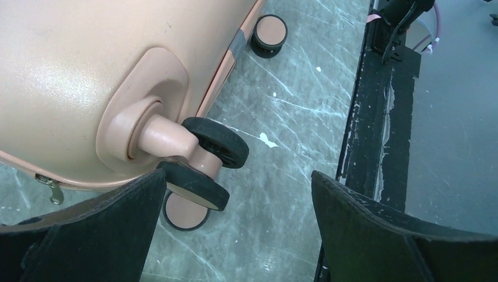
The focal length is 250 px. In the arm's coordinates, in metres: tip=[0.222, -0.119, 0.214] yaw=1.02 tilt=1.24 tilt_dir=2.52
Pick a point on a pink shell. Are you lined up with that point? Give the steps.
Pink shell: at (70, 70)
Going straight down, the gripper lands at: (214, 206)
Error right in the image ≈ -0.101 m
Error up in the image ≈ 0.053 m
Image right, in the arm's axes = (cos(yaw), sin(yaw)) = (cos(1.02), sin(1.02)) = (0.523, 0.852)
Image up, in the arm's axes = (-sin(yaw), cos(yaw)) = (-0.852, 0.523)
Move = error right * image right + error up * image up = -0.101 * (0.523, 0.852) + 0.053 * (-0.852, 0.523) = (-0.098, -0.058) m
Goal = tip + move = (0.222, -0.119) + (-0.098, -0.058) = (0.124, -0.177) m
Distance to move = sqrt((-0.098)^2 + (-0.058)^2) = 0.114 m
Lined up (within 0.02 m)? 0.114 >= 0.02, so no
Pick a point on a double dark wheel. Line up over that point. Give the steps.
Double dark wheel: at (214, 144)
Going straight down, the gripper lands at: (214, 206)
Error right in the image ≈ -0.014 m
Error up in the image ≈ 0.022 m
Image right, in the arm's axes = (cos(yaw), sin(yaw)) = (cos(1.02), sin(1.02)) = (0.523, 0.852)
Image up, in the arm's axes = (-sin(yaw), cos(yaw)) = (-0.852, 0.523)
Move = error right * image right + error up * image up = -0.014 * (0.523, 0.852) + 0.022 * (-0.852, 0.523) = (-0.026, 0.000) m
Goal = tip + move = (0.222, -0.119) + (-0.026, 0.000) = (0.196, -0.119) m
Distance to move = sqrt((-0.026)^2 + 0.000^2) = 0.026 m
Lined up before the move (within 0.02 m)? 0.026 >= 0.02, so no
